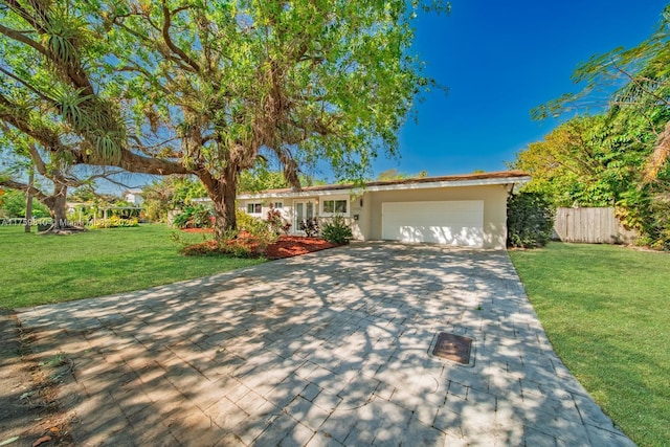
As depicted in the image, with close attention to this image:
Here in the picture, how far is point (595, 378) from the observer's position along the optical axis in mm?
2285

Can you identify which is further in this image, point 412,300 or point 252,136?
point 252,136

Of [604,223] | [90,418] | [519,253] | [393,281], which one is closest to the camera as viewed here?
[90,418]

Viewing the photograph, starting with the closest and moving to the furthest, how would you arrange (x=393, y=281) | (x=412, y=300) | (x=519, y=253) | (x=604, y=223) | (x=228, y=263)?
(x=412, y=300) < (x=393, y=281) < (x=228, y=263) < (x=519, y=253) < (x=604, y=223)

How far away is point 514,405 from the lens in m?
1.96

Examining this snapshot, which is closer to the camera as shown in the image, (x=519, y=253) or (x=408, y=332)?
(x=408, y=332)

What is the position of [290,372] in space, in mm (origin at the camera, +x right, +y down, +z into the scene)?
(-419, 1400, 2357)

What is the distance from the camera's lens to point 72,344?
279 centimetres

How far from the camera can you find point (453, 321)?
3.50 meters

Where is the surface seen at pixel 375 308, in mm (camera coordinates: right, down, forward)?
(636, 1338, 3951)

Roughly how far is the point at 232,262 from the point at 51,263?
4786 mm

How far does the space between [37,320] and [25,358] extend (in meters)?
1.28

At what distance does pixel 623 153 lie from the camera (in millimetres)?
11992

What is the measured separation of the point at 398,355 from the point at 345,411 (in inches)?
38.4

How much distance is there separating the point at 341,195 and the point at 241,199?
317 inches

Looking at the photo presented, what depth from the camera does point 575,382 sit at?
225cm

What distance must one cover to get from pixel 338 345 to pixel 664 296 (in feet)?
19.5

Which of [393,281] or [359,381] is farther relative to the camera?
[393,281]

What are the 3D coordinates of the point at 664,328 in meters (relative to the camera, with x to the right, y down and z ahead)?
(4.26, 1.35, 3.24)

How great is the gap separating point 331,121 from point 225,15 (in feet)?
10.4

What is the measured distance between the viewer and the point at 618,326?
10.9ft

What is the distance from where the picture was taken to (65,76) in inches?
174

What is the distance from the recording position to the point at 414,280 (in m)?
5.57
